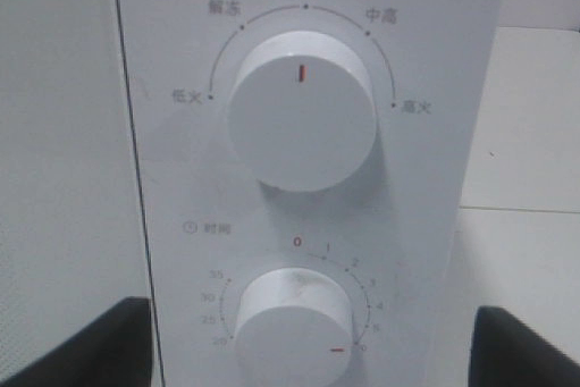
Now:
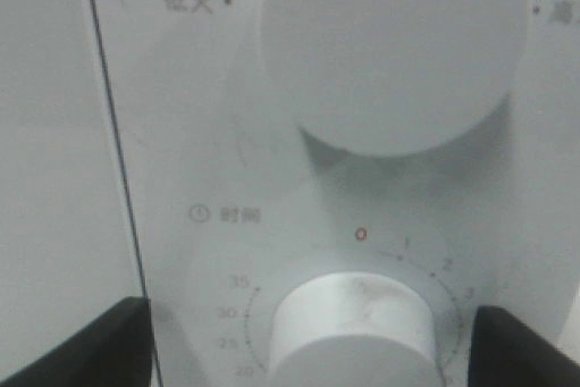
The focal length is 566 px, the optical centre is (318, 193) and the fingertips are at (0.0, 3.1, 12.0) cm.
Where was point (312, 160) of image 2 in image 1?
[263, 192]
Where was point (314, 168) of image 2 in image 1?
[265, 197]
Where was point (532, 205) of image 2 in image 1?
[407, 223]
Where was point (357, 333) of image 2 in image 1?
[291, 305]
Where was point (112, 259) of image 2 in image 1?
[131, 259]
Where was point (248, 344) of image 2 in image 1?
[222, 320]
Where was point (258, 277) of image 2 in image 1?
[229, 271]
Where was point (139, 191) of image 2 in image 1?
[151, 212]
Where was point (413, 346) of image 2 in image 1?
[328, 314]
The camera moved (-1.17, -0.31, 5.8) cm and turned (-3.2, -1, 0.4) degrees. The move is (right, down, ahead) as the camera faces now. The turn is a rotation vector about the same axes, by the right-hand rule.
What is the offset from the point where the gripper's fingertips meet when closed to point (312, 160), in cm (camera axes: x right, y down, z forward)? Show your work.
Match in image 1: (263, 192)
Lens distortion: small
Without the rotation = (263, 192) rotated by (3.2, 1, -0.4) degrees = (273, 161)
Parallax in x = 273 - 312 = -39 px
Pixels from centre = 273 - 318 = -45 px
Depth = (focal length * move right - pixels from centre * move ahead) / parallax = (566 * (-1.17) - (-45) * 5.8) / (-39) = (-662.22 - (-261)) / (-39) = -401.22 / (-39) = 10.3 cm
Right of the camera = (x - centre x) * depth / focal length = (312 - 318) * 10.3 / 566 = -0.1 cm
Down from the camera = (y - centre y) * depth / focal length = (160 - 193) * 10.3 / 566 = -0.6 cm
Offset = (right, down, depth) - fingertips = (-0.1, -0.6, 10.3) - (0.0, 3.1, 12.0) = (-0.1, -3.7, -1.7) cm
If I closed now, would that point be between the fingertips? no
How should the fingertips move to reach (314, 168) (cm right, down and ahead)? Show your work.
Match in image 1: (265, 197)
Lens distortion: small
Without the rotation = (265, 197) rotated by (3.2, 1, -0.4) degrees = (275, 166)
Parallax in x = 275 - 314 = -39 px
Pixels from centre = 275 - 318 = -43 px
Depth = (focal length * move right - pixels from centre * move ahead) / parallax = (566 * (-1.17) - (-43) * 5.8) / (-39) = (-662.22 - (-249.4)) / (-39) = -412.82 / (-39) = 10.6 cm
Right of the camera = (x - centre x) * depth / focal length = (314 - 318) * 10.6 / 566 = -0.1 cm
Down from the camera = (y - centre y) * depth / focal length = (168 - 193) * 10.6 / 566 = -0.5 cm
Offset = (right, down, depth) - fingertips = (-0.1, -0.5, 10.6) - (0.0, 3.1, 12.0) = (-0.1, -3.6, -1.4) cm
If I closed now, would that point be between the fingertips? no
